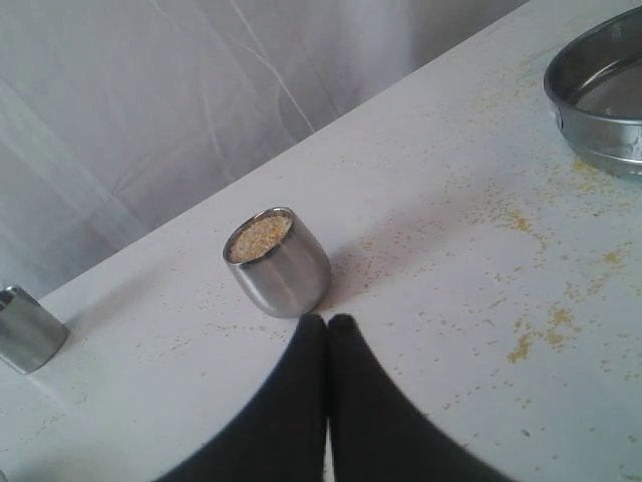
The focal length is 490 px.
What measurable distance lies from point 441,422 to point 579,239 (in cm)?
15.7

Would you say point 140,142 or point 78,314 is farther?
point 140,142

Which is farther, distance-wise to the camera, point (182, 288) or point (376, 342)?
point (182, 288)

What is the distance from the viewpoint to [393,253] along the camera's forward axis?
1.368 feet

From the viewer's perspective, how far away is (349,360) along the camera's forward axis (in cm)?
9.2

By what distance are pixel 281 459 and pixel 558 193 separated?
14.63 inches

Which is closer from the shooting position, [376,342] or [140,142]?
[376,342]

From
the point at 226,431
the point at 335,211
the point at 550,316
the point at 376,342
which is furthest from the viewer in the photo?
the point at 335,211

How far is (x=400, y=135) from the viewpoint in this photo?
58.9 centimetres

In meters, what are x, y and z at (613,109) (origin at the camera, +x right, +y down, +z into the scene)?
(0.244, -0.091, 0.416)

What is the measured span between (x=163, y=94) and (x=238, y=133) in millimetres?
125

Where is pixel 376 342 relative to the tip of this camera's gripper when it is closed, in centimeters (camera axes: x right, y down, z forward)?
(3.9, 5.6, 23.1)

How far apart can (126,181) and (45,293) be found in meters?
0.261

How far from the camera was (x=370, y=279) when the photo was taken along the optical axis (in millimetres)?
405

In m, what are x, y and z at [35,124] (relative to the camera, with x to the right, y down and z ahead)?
(-0.419, -0.140, 0.735)

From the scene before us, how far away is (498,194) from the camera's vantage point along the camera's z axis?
412 millimetres

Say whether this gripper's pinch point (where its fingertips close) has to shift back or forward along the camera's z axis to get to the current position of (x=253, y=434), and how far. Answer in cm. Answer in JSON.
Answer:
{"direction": "back", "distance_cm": 5.0}

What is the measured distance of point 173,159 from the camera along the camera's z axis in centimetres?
79.7

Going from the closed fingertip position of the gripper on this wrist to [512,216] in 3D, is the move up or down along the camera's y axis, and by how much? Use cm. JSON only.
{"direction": "up", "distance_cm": 3.4}

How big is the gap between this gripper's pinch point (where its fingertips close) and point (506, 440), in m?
0.187

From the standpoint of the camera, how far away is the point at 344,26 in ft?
2.460

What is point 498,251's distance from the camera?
1.187 ft

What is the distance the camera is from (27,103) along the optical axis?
2.362ft

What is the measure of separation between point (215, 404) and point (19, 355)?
304mm

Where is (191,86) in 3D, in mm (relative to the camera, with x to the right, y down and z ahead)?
(-196, -201, 753)

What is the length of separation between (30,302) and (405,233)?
434mm

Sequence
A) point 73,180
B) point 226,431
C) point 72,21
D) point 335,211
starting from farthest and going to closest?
point 73,180 → point 72,21 → point 335,211 → point 226,431
